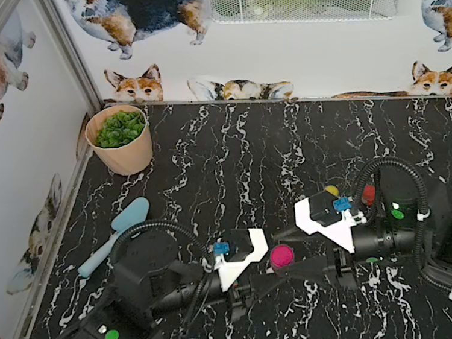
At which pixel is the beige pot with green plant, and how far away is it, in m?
(117, 134), 1.017 m
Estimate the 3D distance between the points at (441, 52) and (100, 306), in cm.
98.9
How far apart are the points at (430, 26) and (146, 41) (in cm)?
71.6
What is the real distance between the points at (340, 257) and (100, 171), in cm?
75.8
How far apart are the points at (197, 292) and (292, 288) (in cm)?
37.0
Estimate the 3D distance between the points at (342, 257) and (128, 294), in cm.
25.7
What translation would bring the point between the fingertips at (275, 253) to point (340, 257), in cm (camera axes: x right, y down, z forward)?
8.1, -0.9, -5.2
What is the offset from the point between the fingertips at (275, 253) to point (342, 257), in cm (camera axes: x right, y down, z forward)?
8.4, -0.8, -5.4
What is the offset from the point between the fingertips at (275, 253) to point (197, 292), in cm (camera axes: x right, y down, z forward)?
-9.7, 4.0, -3.5
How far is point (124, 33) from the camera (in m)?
1.116
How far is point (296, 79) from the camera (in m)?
1.246
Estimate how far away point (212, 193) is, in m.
1.056
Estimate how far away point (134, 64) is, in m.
1.194
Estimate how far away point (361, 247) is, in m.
0.561
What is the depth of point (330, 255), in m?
0.550
